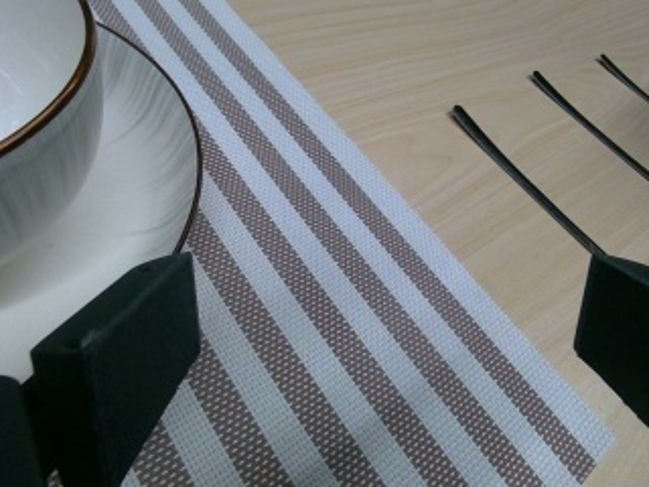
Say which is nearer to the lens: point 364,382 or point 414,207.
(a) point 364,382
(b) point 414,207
a
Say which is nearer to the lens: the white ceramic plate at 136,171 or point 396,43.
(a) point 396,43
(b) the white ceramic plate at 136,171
b
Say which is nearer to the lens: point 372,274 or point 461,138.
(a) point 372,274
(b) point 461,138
a
